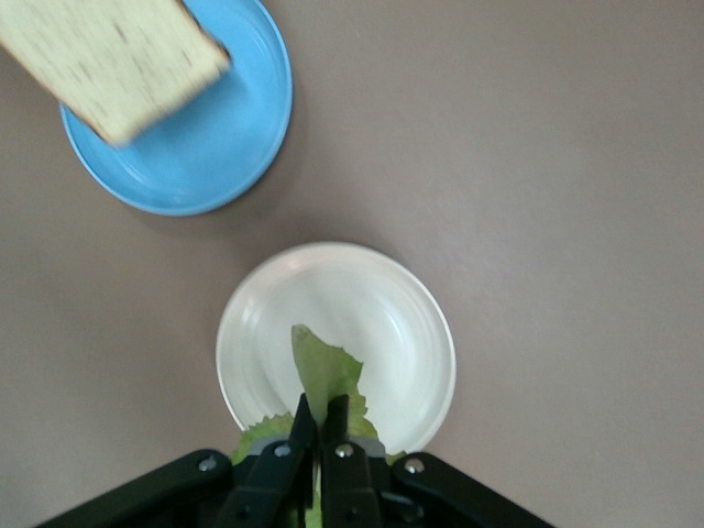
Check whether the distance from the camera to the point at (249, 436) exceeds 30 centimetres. no
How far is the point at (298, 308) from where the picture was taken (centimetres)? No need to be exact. roughly 37 centimetres
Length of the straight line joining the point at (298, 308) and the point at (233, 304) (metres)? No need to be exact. roughly 0.05 metres
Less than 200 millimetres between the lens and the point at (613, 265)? no
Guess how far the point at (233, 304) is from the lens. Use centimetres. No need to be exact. roughly 36 centimetres
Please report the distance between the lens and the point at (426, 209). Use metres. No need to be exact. roughly 0.36 metres
